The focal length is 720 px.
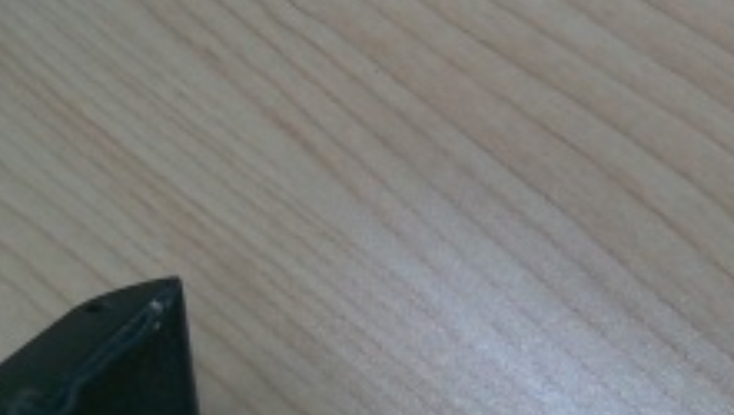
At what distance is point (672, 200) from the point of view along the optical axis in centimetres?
10.9

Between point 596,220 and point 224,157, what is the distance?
6.1cm

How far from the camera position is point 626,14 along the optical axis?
0.130 metres

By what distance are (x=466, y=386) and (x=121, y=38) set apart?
0.091m

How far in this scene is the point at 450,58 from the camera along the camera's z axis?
0.129 m

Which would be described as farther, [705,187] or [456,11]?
[456,11]

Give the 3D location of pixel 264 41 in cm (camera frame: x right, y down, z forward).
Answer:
(-1.8, -3.0, 13.7)

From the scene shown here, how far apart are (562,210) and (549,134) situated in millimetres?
15

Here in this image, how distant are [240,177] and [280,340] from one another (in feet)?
0.097

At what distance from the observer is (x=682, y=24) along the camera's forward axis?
0.418 feet

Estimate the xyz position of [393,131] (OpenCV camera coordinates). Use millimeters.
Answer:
(5, -13, 123)

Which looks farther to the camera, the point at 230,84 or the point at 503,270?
the point at 230,84

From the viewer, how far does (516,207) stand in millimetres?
112

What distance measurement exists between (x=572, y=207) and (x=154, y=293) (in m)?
0.063

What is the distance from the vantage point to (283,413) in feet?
0.329

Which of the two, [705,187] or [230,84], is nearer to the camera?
[705,187]

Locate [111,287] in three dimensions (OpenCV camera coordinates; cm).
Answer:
(-3.8, 1.2, 11.5)

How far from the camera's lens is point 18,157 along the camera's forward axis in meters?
0.130

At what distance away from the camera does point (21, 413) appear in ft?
0.200

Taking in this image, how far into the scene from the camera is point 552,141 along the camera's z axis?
11.8 cm
